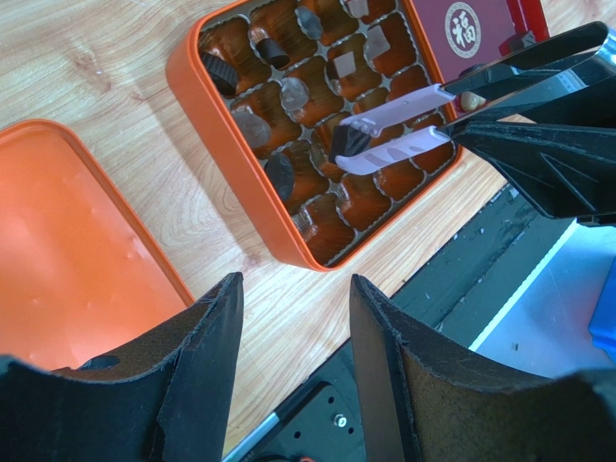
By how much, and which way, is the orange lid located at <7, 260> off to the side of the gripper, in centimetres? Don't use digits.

Left by seventeen centimetres.

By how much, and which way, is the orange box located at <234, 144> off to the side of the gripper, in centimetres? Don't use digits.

Left by four centimetres.

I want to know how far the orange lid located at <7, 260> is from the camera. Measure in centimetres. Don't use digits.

Twenty-four centimetres.

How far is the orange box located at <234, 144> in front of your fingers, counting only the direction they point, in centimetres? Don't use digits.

Thirteen centimetres.

